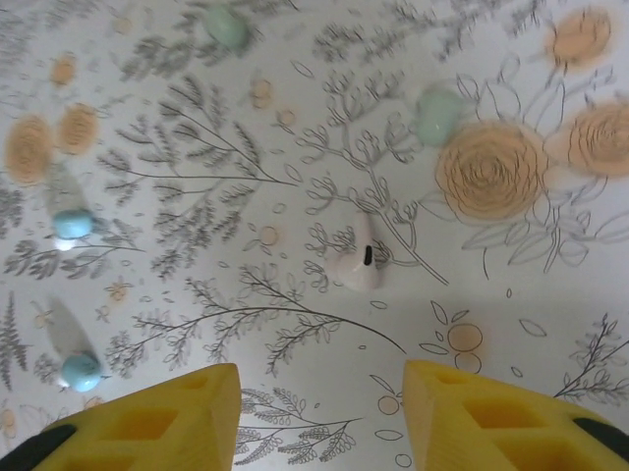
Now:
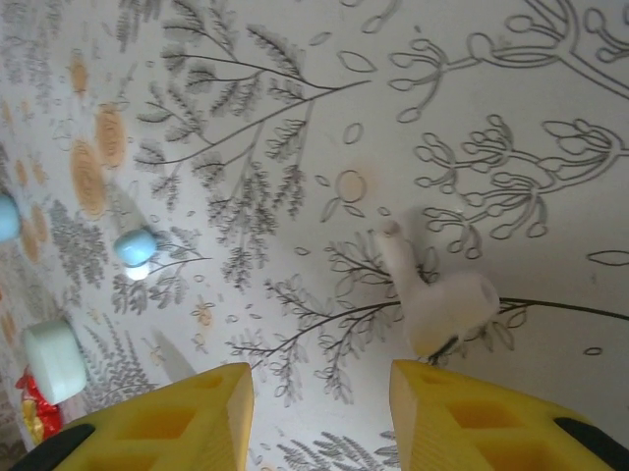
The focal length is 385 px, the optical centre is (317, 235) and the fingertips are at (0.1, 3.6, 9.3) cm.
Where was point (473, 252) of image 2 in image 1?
[323, 289]
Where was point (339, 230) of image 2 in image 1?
[253, 258]
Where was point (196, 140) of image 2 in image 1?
[165, 168]
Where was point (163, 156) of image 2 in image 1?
[129, 166]
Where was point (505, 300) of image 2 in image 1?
[331, 316]
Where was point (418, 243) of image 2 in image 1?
[296, 277]
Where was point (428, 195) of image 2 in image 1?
[309, 254]
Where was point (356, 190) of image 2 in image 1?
[270, 239]
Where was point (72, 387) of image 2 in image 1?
out of view
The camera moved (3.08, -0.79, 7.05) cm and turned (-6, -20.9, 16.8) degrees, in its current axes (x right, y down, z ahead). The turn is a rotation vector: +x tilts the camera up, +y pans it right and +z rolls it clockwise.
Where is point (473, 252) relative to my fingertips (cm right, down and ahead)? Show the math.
Same point in image 1: (323, 289)
Lens distortion: small
With the camera's turn undone = (323, 289) rotated by (6, 20.9, -16.8) degrees = (479, 225)
Shift in y = 225 − 252 = -27 px
Pixels from centre = 225 − 235 = -10 px
Depth = (focal length × move down − pixels from centre × move ahead) ÷ shift = (385 × (-0.79) − (-10) × 7.05) ÷ (-27) = (-304.15 − (-70.5)) ÷ (-27) = -233.65 ÷ (-27) = 8.7 cm
Right of the camera = (x − centre x) × depth ÷ focal length = (473 − 317) × 8.7 ÷ 385 = 3.5 cm
Down from the camera = (y − centre y) × depth ÷ focal length = (252 − 235) × 8.7 ÷ 385 = 0.4 cm
From the fingertips = (right, down, depth) − fingertips = (3.5, 0.4, 8.7) − (0.1, 3.6, 9.3) = (3.4, -3.2, -0.6) cm
Would the fingertips close on that exact spot? no
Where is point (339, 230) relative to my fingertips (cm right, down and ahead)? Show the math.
Same point in image 1: (253, 258)
Lens distortion: small
With the camera's turn undone = (253, 258) rotated by (6, 20.9, -16.8) degrees = (397, 215)
Shift in x = 397 − 339 = 58 px
Pixels from centre = 397 − 317 = 80 px
Depth = (focal length × move right − pixels from centre × move ahead) ÷ shift = (385 × 3.08 − 80 × 7.05) ÷ 58 = (1185.8 − 564) ÷ 58 = 621.8 ÷ 58 = 10.7 cm
Right of the camera = (x − centre x) × depth ÷ focal length = (339 − 317) × 10.7 ÷ 385 = 0.6 cm
Down from the camera = (y − centre y) × depth ÷ focal length = (230 − 235) × 10.7 ÷ 385 = -0.1 cm
From the fingertips = (right, down, depth) − fingertips = (0.6, -0.1, 10.7) − (0.1, 3.6, 9.3) = (0.5, -3.7, 1.4) cm
Would the fingertips close on that exact spot? no
